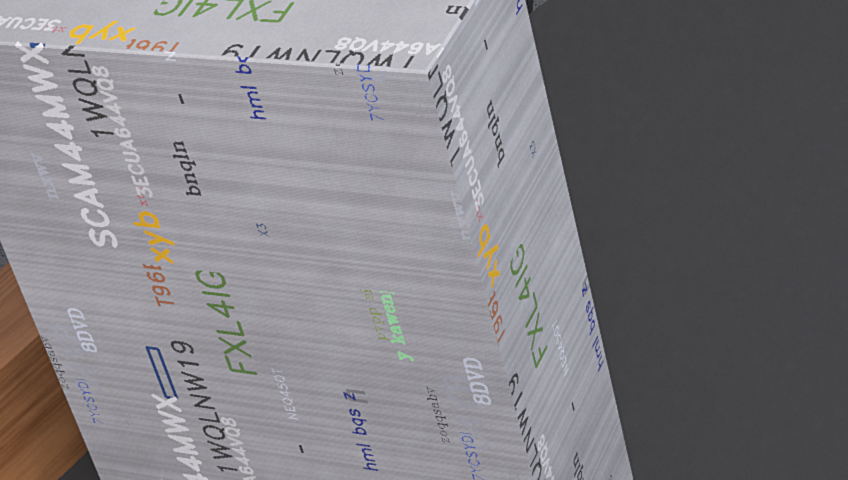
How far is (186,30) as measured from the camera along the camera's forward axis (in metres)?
0.614

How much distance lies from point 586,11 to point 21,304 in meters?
0.286

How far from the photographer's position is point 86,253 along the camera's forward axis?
674 millimetres

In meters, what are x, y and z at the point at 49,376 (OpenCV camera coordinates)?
(-0.127, 0.046, 0.799)

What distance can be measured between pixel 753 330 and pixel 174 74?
10.51 inches

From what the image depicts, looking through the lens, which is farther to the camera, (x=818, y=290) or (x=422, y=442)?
(x=818, y=290)

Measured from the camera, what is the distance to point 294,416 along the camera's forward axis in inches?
26.98

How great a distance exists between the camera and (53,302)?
0.695m

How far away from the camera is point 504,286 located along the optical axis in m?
0.630

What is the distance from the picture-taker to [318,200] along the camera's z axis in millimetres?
621

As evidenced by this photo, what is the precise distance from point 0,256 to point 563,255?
1.548m

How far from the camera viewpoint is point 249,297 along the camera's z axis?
0.658m

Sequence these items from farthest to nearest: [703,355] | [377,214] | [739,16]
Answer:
[739,16] > [703,355] > [377,214]

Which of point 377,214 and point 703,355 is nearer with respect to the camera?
point 377,214

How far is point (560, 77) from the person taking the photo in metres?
0.937

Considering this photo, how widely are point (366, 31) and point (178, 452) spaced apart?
18.1 cm

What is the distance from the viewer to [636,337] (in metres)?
0.808

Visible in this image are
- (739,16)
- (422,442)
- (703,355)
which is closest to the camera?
(422,442)

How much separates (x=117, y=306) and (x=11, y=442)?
129 millimetres

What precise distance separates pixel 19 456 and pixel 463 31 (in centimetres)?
28.2

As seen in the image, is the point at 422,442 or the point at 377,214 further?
the point at 422,442

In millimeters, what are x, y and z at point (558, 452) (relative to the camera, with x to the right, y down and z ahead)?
(38, 61, 676)

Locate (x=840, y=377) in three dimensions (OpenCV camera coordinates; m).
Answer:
(0.136, 0.045, 0.772)
